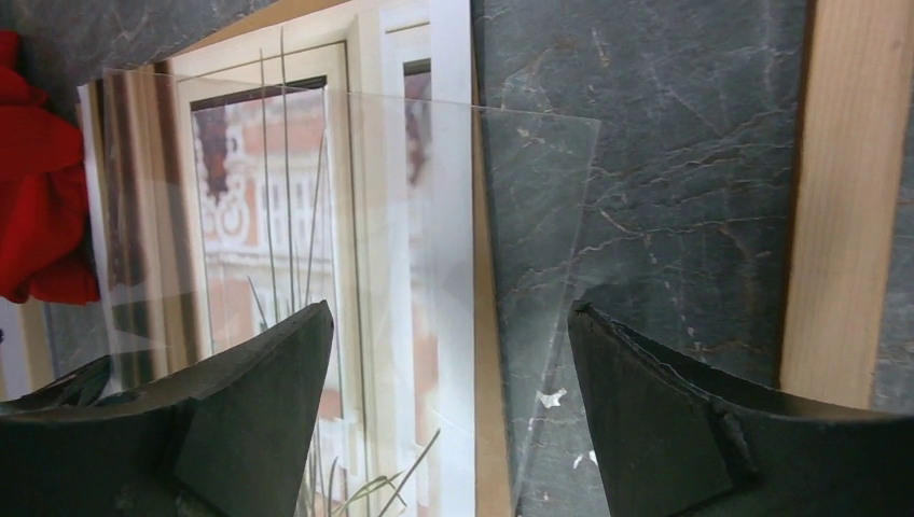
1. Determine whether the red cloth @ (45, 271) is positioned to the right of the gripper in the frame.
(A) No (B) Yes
(A)
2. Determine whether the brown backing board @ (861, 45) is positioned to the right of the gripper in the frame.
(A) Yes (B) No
(A)
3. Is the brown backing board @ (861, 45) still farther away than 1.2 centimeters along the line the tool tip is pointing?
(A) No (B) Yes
(B)
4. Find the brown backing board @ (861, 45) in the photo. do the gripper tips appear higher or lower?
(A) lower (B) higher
(A)
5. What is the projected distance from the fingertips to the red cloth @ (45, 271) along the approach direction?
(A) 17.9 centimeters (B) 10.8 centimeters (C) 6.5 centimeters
(B)
